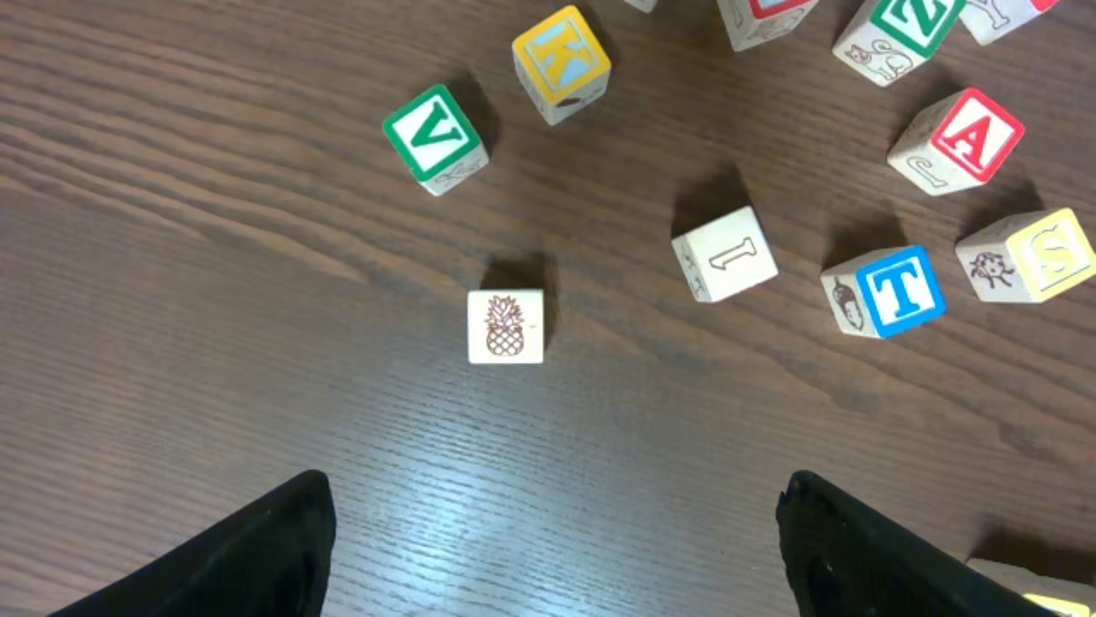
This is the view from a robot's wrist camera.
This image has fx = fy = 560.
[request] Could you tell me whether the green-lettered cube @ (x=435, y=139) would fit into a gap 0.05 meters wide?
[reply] Yes.
